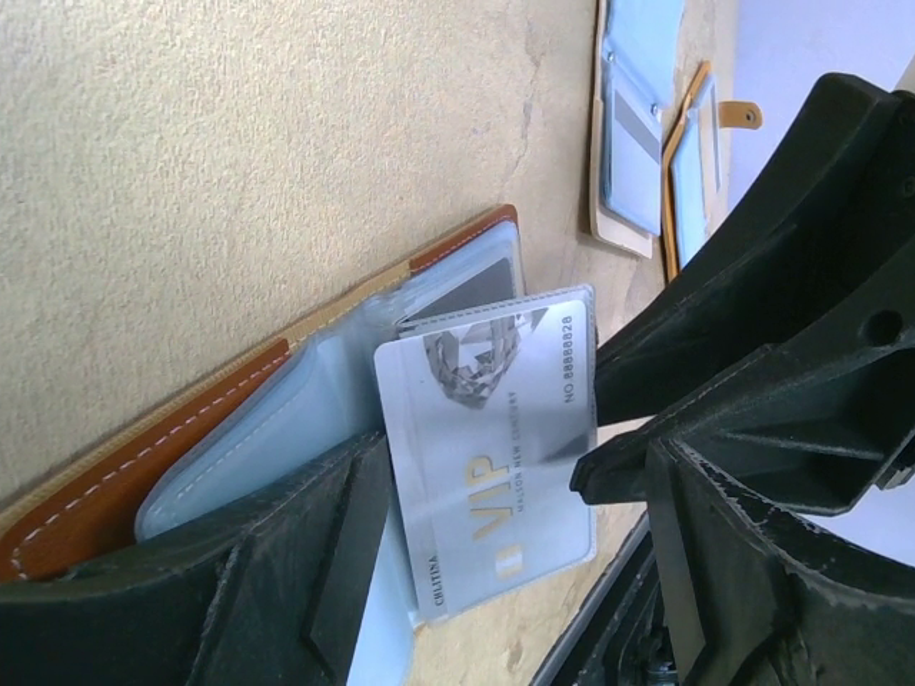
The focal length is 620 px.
The white card measures 5 cm across.
Looking through the camera, the white card is about 15 cm away.
